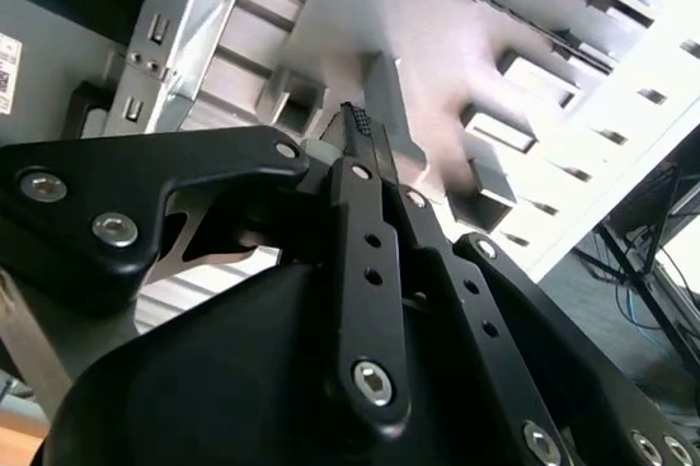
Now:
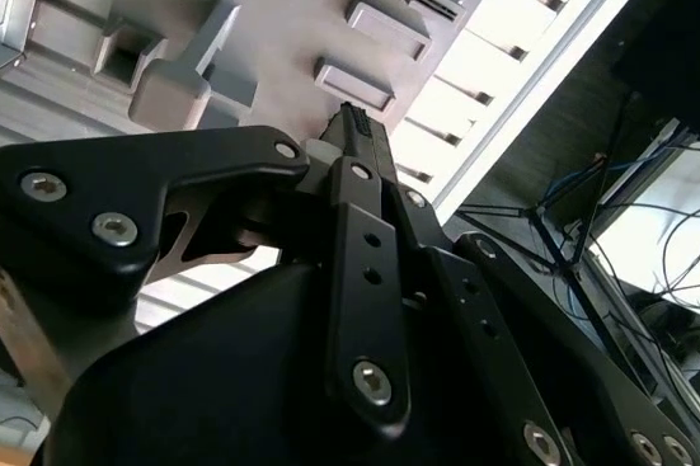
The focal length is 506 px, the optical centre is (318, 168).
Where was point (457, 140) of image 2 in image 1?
[588, 177]
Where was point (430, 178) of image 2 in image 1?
[555, 211]
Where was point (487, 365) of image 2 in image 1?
on the gripper
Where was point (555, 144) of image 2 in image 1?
hidden
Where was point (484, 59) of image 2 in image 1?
[623, 103]
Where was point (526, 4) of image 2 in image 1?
[672, 54]
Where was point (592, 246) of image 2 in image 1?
[658, 255]
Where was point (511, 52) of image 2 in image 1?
[648, 96]
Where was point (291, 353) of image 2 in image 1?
on the gripper
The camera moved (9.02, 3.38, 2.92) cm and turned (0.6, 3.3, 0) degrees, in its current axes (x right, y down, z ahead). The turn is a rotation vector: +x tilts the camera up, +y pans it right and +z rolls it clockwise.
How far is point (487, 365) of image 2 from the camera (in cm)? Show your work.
Same point in image 1: it moves with the camera, so can't triangulate
Depth by eye ≈ 7.6 cm
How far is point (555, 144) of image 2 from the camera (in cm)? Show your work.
Same point in image 1: hidden, so can't triangulate
Depth by eye ≈ 133.4 cm
